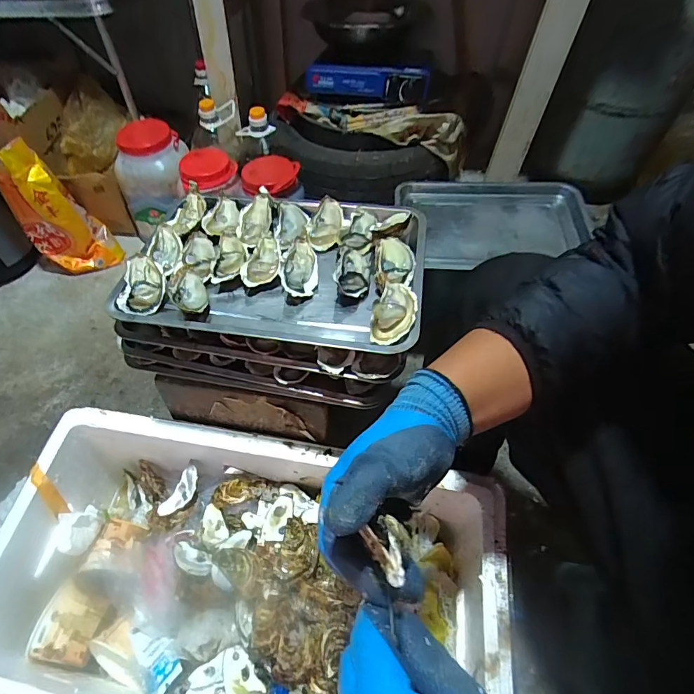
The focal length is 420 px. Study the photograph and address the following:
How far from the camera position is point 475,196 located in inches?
40.62

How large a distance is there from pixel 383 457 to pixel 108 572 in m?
0.56

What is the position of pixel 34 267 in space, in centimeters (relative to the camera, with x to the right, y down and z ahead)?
(-97.6, -24.5, 121.3)

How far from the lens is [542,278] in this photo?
377 mm

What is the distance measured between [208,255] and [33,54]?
5.141 ft

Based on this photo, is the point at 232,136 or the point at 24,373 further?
the point at 232,136

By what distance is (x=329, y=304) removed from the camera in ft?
1.80

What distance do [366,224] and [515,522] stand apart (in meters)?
0.64

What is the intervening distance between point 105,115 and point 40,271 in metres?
0.51

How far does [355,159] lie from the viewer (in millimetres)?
1280

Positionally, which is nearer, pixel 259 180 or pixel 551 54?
pixel 259 180

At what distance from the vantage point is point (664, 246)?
32.8cm

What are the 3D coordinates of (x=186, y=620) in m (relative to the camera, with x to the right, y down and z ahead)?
(-0.225, 0.382, 0.526)

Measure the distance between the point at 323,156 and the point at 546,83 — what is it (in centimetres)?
67.7

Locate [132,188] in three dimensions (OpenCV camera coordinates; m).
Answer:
(-0.617, -0.445, 1.168)

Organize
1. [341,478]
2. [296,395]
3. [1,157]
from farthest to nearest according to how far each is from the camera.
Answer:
[1,157] → [296,395] → [341,478]

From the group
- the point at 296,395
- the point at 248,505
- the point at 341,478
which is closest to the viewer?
the point at 341,478

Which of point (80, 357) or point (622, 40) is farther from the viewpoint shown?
point (622, 40)

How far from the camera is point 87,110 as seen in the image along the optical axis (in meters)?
1.27

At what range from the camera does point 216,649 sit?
20.56 inches

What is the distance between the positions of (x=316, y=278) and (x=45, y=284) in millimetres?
1091

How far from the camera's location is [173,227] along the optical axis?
0.63 m

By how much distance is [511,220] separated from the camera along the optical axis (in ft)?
3.28
